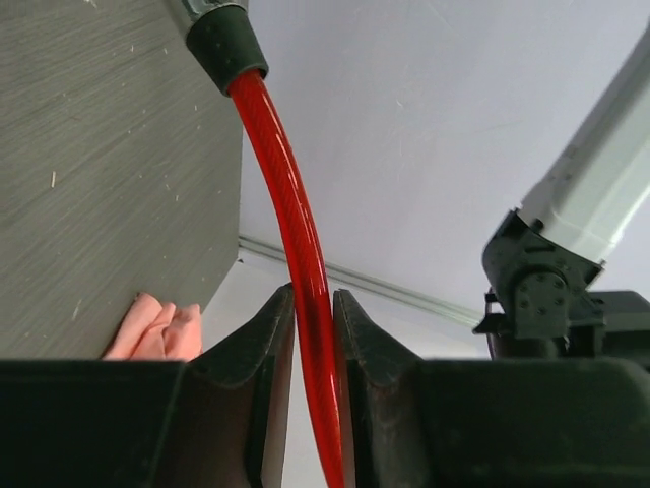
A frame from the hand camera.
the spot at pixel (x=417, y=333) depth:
35.9 inches
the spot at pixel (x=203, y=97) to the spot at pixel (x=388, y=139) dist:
13.2 inches
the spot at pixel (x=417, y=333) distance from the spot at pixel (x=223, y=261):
18.3 inches
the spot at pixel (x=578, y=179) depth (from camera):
10.7 inches
